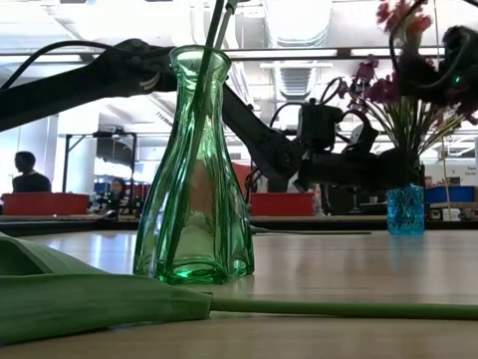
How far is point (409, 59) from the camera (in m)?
0.490
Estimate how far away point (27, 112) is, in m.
0.410
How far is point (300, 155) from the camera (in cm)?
50.7
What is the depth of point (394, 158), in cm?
48.4
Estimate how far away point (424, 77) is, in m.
0.504
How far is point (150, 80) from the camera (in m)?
0.465
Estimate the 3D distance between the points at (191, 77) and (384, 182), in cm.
32.9
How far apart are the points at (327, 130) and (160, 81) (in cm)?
28.0
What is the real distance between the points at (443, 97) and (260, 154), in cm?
30.5
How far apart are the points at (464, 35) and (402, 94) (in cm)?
12.4
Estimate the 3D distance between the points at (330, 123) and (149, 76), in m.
0.284
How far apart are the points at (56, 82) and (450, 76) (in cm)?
55.6
